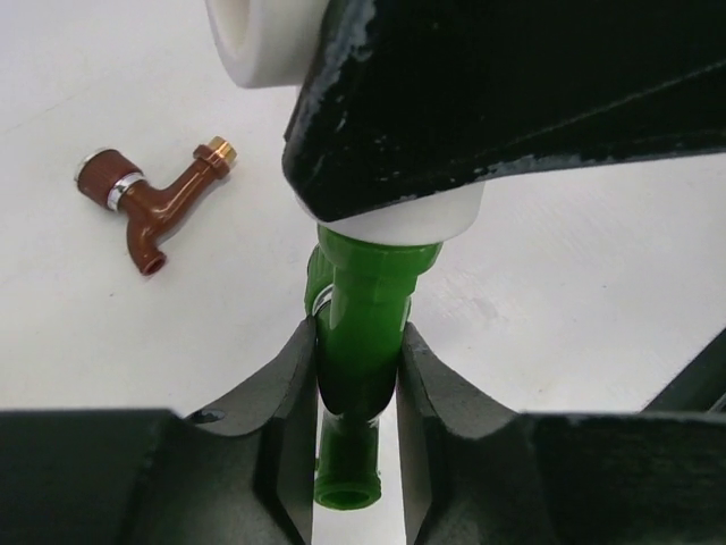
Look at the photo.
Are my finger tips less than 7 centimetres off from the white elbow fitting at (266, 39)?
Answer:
No.
